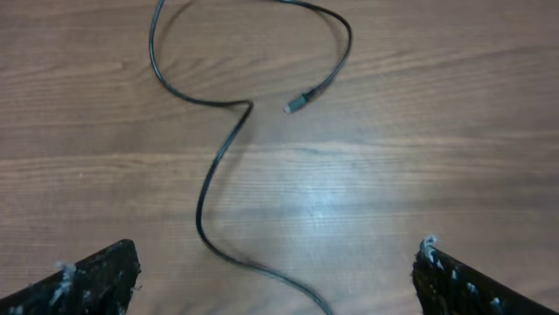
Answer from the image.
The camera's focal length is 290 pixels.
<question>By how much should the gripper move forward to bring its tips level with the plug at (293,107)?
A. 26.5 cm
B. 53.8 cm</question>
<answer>A</answer>
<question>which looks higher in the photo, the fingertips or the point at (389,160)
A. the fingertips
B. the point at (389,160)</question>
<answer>B</answer>
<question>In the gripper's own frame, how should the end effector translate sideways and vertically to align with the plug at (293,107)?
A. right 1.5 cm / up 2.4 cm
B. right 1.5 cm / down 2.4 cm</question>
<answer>B</answer>
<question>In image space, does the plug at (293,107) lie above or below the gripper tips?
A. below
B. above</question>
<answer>B</answer>
